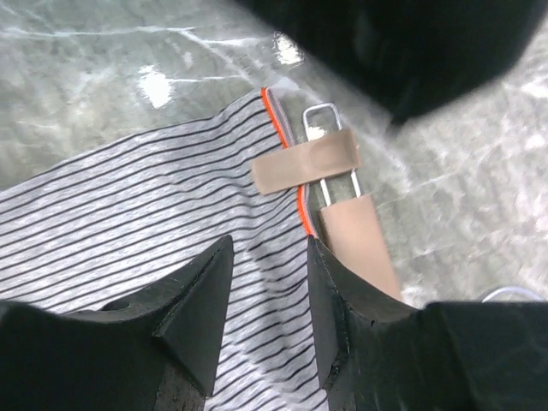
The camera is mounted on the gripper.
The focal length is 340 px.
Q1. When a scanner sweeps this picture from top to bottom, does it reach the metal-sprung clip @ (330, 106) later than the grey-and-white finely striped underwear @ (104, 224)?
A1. No.

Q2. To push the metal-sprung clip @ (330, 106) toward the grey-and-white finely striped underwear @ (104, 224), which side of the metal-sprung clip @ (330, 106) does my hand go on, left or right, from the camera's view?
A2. Right.

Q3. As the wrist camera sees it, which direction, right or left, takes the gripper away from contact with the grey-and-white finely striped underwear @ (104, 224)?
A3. Right.

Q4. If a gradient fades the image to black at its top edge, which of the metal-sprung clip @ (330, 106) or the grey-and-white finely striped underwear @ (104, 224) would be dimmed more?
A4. The metal-sprung clip.

